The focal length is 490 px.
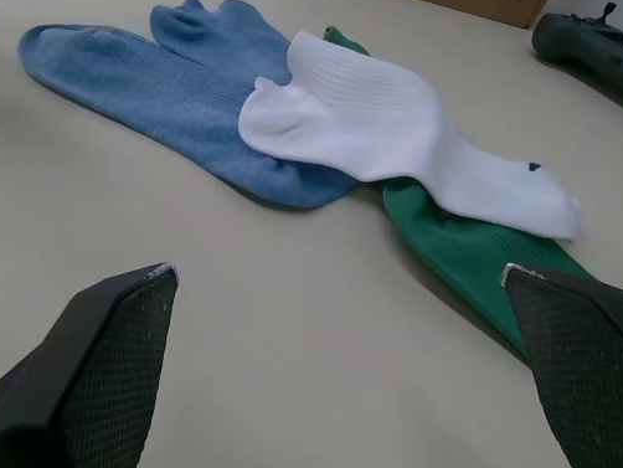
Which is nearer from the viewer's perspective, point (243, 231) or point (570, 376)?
point (570, 376)

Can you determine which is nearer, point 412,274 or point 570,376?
point 570,376

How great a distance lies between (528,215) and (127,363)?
22.2cm

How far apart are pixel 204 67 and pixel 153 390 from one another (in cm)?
25.1

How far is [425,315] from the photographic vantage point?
208 mm

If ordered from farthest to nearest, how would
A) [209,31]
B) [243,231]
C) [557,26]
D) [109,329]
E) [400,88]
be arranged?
[557,26] > [209,31] > [400,88] > [243,231] > [109,329]

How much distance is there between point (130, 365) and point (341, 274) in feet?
0.474

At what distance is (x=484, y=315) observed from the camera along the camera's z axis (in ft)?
0.667

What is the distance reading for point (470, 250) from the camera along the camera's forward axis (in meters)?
0.217

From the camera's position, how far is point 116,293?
0.074 metres

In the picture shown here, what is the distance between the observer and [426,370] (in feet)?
0.617

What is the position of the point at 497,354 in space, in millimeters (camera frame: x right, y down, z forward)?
(77, 50, 202)

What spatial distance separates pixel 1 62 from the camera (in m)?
0.266

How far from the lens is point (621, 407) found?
0.220 feet

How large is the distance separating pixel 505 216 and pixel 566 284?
0.170 m

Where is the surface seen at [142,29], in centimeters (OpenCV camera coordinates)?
(-11.6, -14.0, 32.7)

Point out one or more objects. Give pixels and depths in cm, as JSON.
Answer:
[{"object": "green socks", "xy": [463, 250], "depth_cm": 21.6}]

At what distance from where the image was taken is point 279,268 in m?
0.208
